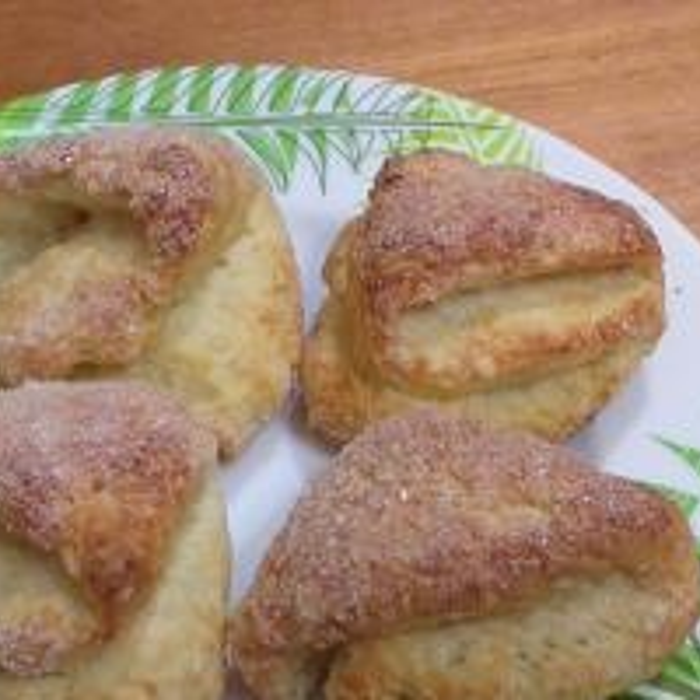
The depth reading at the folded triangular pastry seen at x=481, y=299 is 17.3 inches.
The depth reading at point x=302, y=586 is 15.5 inches.
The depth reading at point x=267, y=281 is 17.8 inches.
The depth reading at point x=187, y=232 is 17.2 inches.
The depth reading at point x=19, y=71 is 22.1 inches.
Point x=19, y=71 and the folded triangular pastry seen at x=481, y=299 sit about 6.7 inches from each other.
